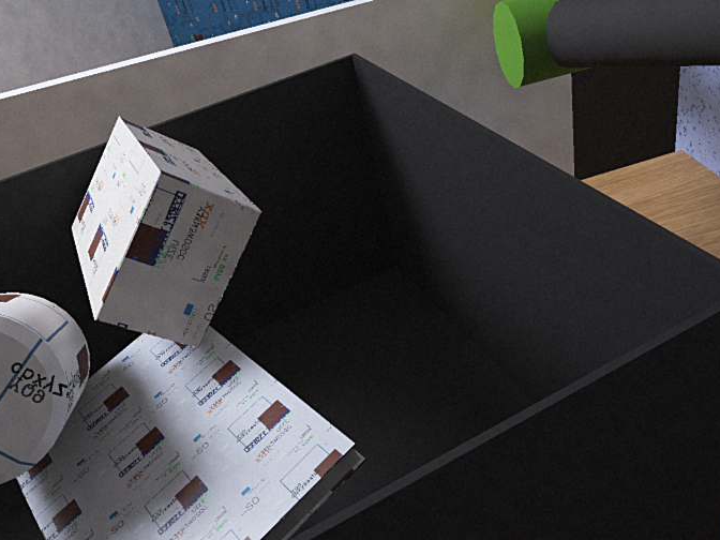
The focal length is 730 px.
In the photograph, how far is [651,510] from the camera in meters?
0.34

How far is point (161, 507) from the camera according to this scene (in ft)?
1.17

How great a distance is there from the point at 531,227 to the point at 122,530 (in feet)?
0.92

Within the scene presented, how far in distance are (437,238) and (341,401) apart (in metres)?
0.15

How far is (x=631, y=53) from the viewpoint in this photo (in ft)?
1.71

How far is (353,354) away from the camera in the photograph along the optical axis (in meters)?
0.64

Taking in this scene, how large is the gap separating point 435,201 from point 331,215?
12.9cm

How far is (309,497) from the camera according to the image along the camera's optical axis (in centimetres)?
33.3

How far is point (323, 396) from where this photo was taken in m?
0.60

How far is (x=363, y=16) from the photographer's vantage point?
951 mm

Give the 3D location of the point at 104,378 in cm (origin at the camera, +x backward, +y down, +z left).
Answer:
(-45.7, 6.7, 15.7)

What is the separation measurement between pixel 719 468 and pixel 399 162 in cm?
34.3

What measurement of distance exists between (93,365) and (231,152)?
0.22 m

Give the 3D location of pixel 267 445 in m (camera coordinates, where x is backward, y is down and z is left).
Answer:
(-0.359, 0.085, 0.045)

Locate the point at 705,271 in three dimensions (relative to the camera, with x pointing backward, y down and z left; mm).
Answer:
(-316, 1, -152)

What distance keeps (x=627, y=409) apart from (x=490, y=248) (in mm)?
231

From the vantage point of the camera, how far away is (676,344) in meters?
0.28

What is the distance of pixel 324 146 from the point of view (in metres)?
0.63
